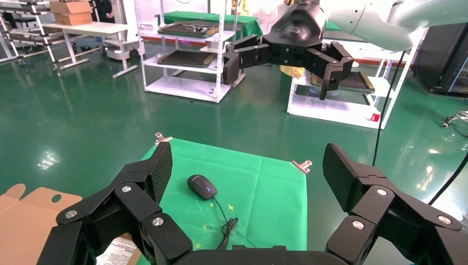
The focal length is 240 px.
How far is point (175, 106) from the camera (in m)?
2.74
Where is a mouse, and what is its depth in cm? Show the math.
Location: (200, 185)
Edges: (194, 193), (207, 180)
Span in pixels = √((207 − 194)² + (193 − 180)²) = 18 px
True span ≈ 5.4 cm
Distance from the camera = focal length × true span / span in pixels = 240 × 5.4 / 18 = 72.0 cm
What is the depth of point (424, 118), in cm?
280.5
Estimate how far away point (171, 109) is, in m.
2.69
